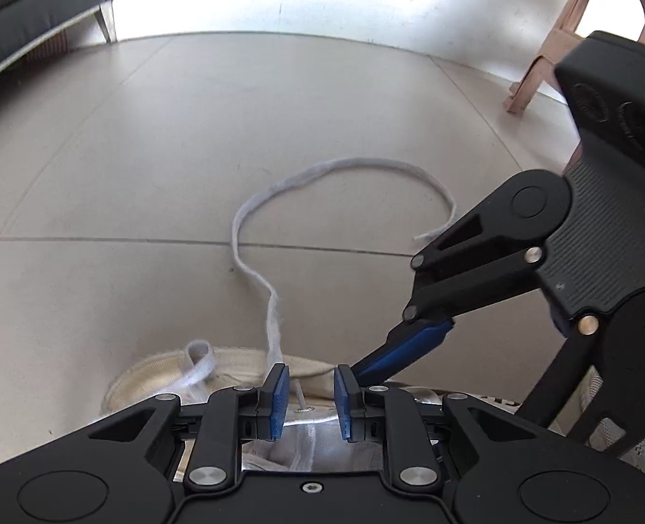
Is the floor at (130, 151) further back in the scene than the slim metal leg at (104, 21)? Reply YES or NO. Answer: NO
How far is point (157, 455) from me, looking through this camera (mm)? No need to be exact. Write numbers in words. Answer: sixty-seven millimetres
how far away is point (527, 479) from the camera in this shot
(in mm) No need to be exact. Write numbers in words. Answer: fifty-two millimetres
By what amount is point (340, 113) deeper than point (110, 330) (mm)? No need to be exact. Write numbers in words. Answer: two hundred forty-nine millimetres
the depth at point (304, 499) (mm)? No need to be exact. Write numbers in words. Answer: fifty-three millimetres
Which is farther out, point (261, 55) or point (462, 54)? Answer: point (462, 54)
